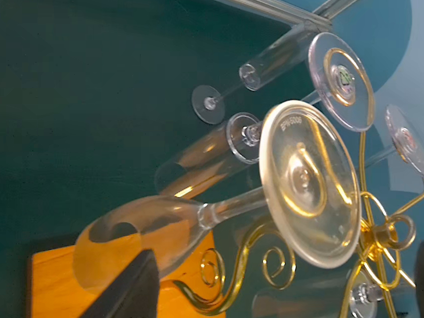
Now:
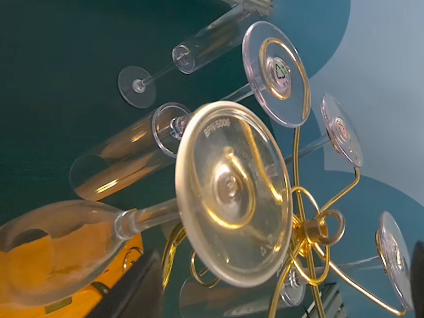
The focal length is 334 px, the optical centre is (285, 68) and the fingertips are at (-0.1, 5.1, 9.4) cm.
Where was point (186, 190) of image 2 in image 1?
[268, 175]
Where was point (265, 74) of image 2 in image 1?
[331, 82]
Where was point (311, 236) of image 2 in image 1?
[380, 240]
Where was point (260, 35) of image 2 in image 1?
[324, 45]
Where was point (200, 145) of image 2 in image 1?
[278, 137]
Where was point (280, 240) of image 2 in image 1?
[350, 235]
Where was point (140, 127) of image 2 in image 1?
[212, 138]
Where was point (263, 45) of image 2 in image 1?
[327, 54]
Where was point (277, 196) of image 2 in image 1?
[345, 197]
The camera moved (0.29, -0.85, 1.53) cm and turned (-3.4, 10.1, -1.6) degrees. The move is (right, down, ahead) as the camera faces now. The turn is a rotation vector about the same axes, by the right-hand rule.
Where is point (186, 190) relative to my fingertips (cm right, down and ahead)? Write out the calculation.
Match in image 1: (268, 175)
Lens distortion: small
Corrected for the turn = (268, 175) rotated by (3.4, -10.1, 1.6) degrees = (206, 155)
Parallax in y = 155 - 190 = -35 px
Pixels from centre = 155 - 68 = 87 px
Depth = (focal length × move down - pixels from centre × move ahead) / parallax = (334 × (-0.85) - 87 × 1.53) / (-35) = (-283.9 - 133.11) / (-35) = -417.01 / (-35) = 11.9 cm
Right of the camera ≈ -3.5 cm
Down from the camera ≈ 4.0 cm
From the fingertips = (right, down, depth) - fingertips = (-3.5, 4.0, 11.9) - (-0.1, 5.1, 9.4) = (-3.4, -1.1, 2.5) cm
Is that point where the fingertips would close? no
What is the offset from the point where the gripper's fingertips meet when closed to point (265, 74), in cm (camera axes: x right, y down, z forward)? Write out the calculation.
Match in image 1: (331, 82)
Lens distortion: small, but non-square pixels can throw off triangulation
Depth by eye ≈ 21.4 cm
Right of the camera = (x - centre x) × depth / focal length = (265 - 285) × 21.4 / 334 = -1.3 cm
Down from the camera = (y - centre y) × depth / focal length = (74 - 68) × 21.4 / 334 = 0.4 cm
From the fingertips = (right, down, depth) - fingertips = (-1.3, 0.4, 21.4) - (-0.1, 5.1, 9.4) = (-1.2, -4.7, 12.0) cm
Is that point where the fingertips would close? no
